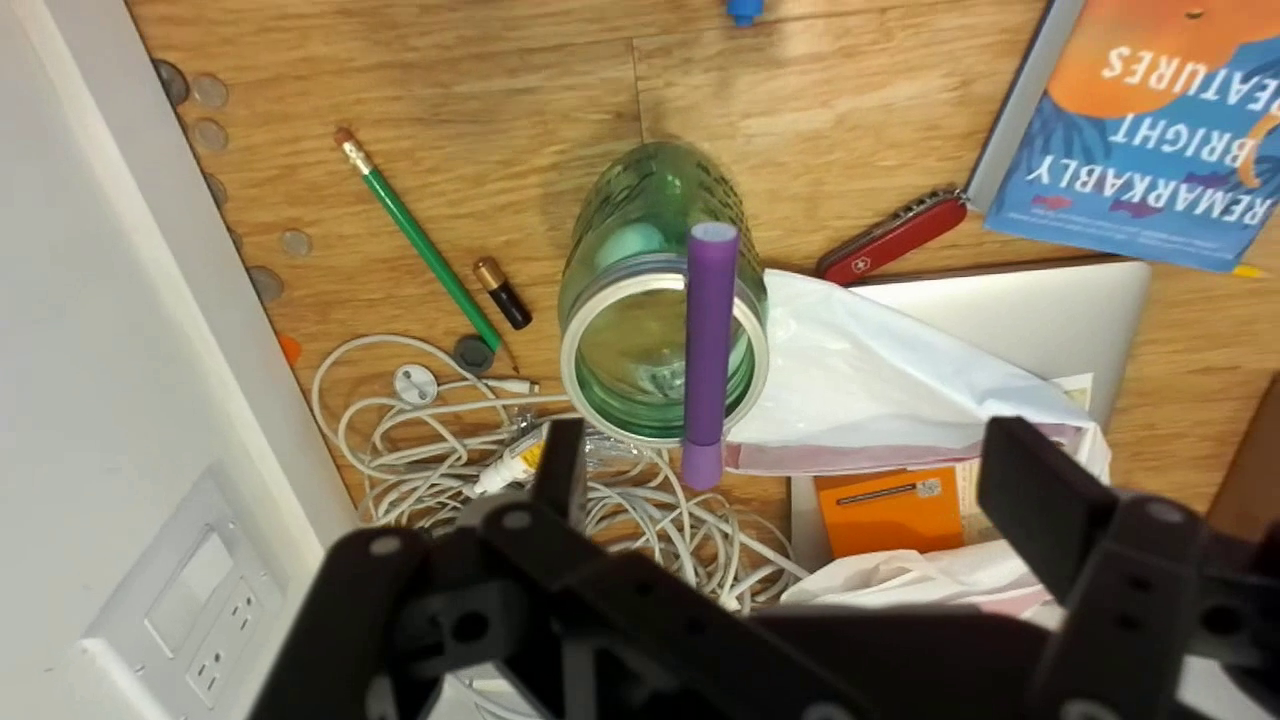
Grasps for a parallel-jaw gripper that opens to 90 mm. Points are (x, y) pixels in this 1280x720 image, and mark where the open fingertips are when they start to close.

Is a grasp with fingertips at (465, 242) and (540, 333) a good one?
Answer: Yes

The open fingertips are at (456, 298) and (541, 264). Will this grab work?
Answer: No

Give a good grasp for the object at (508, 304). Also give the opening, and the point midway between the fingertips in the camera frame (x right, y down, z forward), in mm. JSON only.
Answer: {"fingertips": [[483, 302], [526, 276]], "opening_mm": 35, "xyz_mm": [-88, -48, 464]}

